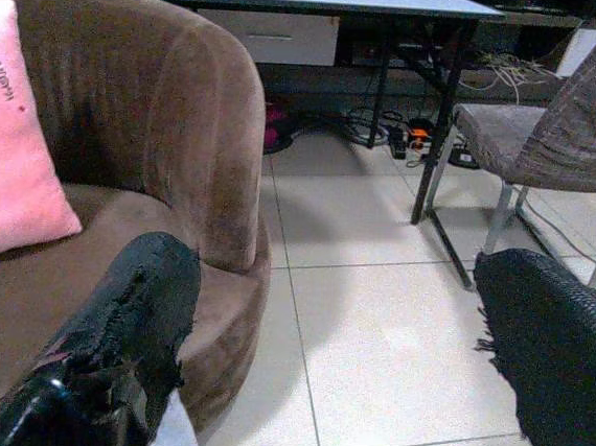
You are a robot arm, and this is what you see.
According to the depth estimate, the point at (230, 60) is 28.8 in from the camera.
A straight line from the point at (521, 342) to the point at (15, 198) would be 29.1 in long.
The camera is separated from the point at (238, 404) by 36.2 in.
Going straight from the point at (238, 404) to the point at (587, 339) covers 37.2 in.
